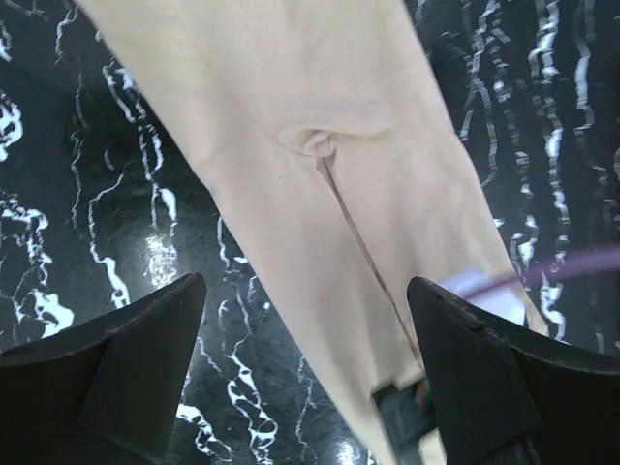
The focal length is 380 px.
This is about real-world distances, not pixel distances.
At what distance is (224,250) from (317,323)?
4.14 inches

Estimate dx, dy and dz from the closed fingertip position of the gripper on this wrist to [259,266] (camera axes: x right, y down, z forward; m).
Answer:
(-0.043, 0.007, 0.174)

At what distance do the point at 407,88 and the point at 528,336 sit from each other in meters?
0.291

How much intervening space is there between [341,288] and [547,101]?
27.3 centimetres

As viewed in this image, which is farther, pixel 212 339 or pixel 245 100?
pixel 212 339

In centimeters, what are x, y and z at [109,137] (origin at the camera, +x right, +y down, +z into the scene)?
(-15.8, -7.8, 29.4)

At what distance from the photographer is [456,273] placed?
363mm

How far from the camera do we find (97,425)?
0.252 ft

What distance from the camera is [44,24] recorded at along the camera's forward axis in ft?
0.900

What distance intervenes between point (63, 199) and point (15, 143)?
0.166ft

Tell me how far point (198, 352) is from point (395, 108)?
0.911 ft

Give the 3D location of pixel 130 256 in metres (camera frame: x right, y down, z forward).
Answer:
(-0.149, 0.017, 0.309)

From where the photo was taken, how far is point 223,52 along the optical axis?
0.299 metres

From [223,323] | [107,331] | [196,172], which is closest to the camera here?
[107,331]

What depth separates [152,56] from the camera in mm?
290

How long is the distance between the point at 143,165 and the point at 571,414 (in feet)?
1.022

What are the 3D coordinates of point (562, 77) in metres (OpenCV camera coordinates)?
(0.245, -0.156, 0.365)

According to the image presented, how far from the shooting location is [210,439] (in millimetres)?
348

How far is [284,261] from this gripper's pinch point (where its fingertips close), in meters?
0.180

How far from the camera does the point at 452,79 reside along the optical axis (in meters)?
0.343

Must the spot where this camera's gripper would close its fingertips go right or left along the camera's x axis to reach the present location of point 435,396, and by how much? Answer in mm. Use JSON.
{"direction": "right", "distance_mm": 42}

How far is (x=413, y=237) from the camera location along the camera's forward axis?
0.352m

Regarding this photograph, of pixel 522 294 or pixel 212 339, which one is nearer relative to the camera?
pixel 212 339

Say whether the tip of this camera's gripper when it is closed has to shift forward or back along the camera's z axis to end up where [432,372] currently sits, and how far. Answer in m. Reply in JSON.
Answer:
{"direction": "back", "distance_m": 0.026}

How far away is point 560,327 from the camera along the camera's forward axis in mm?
410

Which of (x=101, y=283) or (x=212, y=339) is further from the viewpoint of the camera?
(x=212, y=339)

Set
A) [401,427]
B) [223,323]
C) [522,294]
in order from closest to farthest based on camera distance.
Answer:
[401,427] < [223,323] < [522,294]
